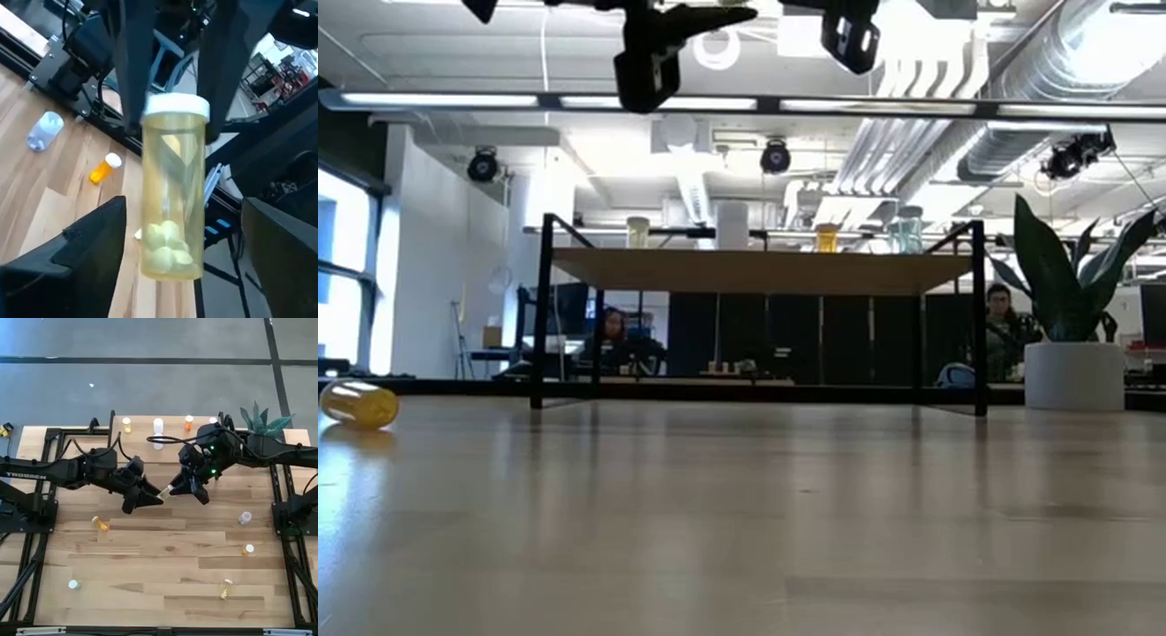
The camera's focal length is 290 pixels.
- Estimate the distance between the camera and the spot at (264, 207).
- 9.5 cm
- is the spot at (130, 231) behind the spot at (27, 165) depth-wise
Yes or no?
- Yes
- I'd like to know the distance between the spot at (251, 124) and the pale yellow-green bottle at (172, 189).
- 54.7 cm
